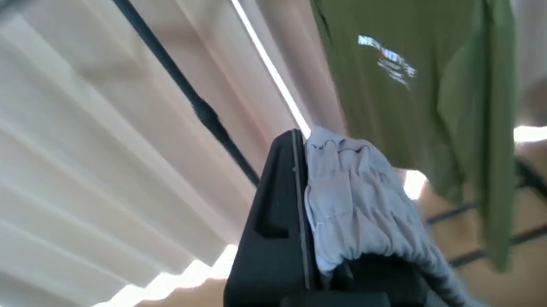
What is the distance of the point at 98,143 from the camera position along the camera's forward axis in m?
0.82

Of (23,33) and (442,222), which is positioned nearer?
(23,33)

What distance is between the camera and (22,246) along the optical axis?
1052mm

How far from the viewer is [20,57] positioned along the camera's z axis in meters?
0.64

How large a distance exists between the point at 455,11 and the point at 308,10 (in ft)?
1.51

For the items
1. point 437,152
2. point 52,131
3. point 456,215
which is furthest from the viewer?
point 456,215

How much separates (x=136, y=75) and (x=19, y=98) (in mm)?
266

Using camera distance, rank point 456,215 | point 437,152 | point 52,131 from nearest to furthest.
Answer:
point 437,152
point 52,131
point 456,215

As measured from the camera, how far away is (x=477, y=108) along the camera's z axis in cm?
40.0

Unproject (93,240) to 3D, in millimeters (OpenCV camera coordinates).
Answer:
(-623, 300, 1094)

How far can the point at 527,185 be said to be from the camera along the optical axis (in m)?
1.00

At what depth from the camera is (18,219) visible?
967 mm

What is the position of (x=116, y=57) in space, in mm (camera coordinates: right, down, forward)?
(-332, -204, 671)

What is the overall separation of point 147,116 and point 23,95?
10.12 inches

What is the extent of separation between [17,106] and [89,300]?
1.01m

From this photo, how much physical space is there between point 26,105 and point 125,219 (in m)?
0.47

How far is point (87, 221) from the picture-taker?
1.02m

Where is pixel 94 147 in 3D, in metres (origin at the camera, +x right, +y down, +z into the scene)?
(-0.470, -0.015, 0.832)

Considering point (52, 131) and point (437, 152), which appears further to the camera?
point (52, 131)

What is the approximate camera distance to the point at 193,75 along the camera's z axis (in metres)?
0.74

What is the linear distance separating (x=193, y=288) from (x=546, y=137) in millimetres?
1443

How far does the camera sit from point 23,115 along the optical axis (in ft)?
2.41

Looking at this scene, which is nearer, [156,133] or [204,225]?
[156,133]
